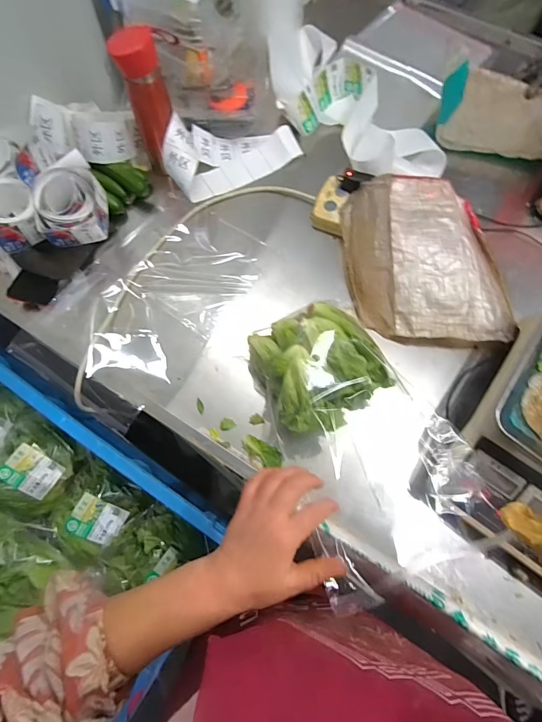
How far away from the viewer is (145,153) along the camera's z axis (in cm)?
67.4

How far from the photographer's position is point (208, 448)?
1.678 ft

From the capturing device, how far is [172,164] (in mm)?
620

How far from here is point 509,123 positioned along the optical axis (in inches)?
28.61

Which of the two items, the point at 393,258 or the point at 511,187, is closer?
the point at 393,258

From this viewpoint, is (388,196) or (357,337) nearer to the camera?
(357,337)

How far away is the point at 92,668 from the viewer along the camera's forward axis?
0.862 feet

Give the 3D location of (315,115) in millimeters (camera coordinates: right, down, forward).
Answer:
(83, -459, 694)

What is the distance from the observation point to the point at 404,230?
58.4 cm

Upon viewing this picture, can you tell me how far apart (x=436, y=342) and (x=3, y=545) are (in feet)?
2.228

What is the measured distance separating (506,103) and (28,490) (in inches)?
44.38

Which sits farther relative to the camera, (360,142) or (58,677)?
(360,142)

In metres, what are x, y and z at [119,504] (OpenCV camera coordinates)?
(-0.243, 0.231, 0.598)

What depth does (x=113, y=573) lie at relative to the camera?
543 millimetres

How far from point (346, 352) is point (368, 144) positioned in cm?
42.7

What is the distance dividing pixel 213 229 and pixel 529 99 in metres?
0.707

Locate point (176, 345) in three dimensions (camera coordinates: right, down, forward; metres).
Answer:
(-0.148, -0.024, 0.584)

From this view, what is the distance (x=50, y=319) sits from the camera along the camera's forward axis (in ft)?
1.915

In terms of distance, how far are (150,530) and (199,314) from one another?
1.121 feet

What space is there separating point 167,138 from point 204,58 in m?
0.164

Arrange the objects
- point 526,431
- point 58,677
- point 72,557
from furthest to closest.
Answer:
1. point 72,557
2. point 526,431
3. point 58,677

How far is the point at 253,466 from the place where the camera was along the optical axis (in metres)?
0.519

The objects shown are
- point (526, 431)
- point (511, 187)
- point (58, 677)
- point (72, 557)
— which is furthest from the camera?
point (511, 187)
